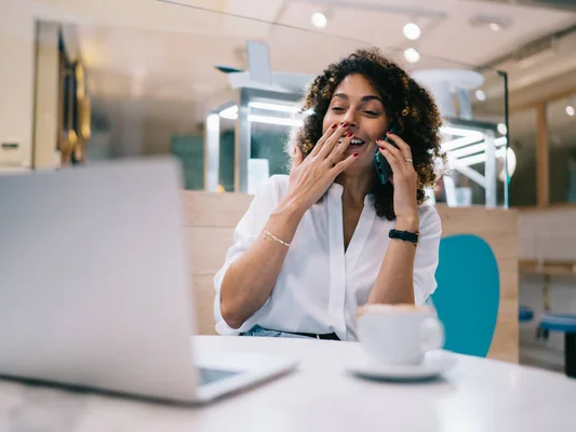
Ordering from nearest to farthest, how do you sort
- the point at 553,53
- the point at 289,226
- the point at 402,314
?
1. the point at 402,314
2. the point at 289,226
3. the point at 553,53

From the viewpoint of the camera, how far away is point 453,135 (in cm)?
252

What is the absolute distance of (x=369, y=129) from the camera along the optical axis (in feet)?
4.82

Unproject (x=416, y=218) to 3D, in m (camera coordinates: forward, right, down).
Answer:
(1.31, 0.32, 0.01)

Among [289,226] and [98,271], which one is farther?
[289,226]

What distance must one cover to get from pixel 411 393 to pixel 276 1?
4.24m

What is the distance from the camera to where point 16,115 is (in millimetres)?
3860

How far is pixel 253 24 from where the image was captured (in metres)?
2.36

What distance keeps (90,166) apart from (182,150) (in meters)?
9.05

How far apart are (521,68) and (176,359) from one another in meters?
6.01

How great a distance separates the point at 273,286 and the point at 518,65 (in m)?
5.24

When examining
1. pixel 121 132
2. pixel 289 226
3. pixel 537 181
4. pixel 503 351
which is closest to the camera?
pixel 289 226

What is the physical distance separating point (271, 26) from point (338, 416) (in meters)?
2.12

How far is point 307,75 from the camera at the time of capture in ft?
6.60

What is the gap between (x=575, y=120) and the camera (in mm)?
5644

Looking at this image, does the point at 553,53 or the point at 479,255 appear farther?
the point at 553,53

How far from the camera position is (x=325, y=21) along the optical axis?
462 centimetres

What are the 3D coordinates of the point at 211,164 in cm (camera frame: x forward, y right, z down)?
(203, -30, -20)

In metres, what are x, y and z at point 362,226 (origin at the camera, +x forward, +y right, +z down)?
(1.36, 0.19, 0.03)

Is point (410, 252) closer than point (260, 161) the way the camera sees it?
Yes

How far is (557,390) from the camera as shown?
0.56 m

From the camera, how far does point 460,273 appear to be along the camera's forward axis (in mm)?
1558

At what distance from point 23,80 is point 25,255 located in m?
4.01
